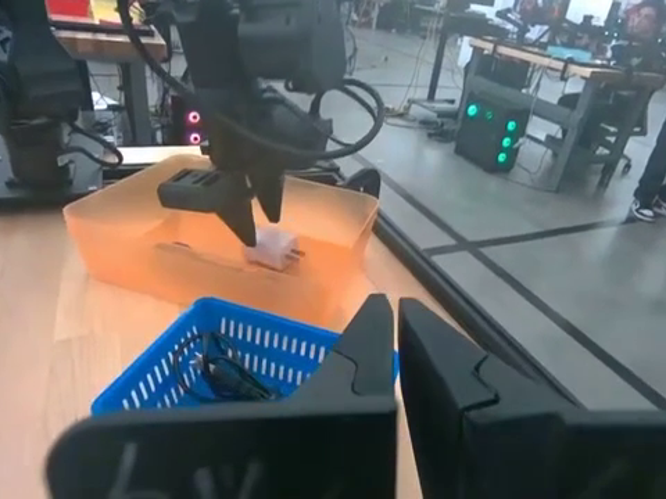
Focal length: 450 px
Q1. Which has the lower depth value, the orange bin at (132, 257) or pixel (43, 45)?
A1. The orange bin at (132, 257) is the nearer one.

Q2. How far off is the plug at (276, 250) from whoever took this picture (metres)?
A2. Around 0.460m.

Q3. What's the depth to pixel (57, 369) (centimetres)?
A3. About 34.4cm.

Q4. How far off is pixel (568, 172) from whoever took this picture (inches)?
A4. Approximately 119.8in.

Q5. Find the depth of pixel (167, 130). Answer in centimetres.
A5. That's 250.7cm.

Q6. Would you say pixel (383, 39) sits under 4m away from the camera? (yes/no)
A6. no

